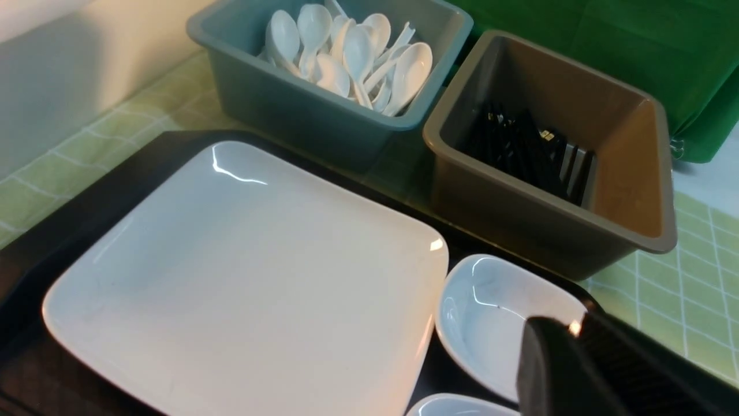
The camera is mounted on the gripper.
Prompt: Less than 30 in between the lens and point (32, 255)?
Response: Yes

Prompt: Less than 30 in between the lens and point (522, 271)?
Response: Yes

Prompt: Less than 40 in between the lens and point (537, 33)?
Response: Yes

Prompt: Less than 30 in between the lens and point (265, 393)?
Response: Yes

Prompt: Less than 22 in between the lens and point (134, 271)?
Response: Yes

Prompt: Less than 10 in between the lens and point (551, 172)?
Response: No

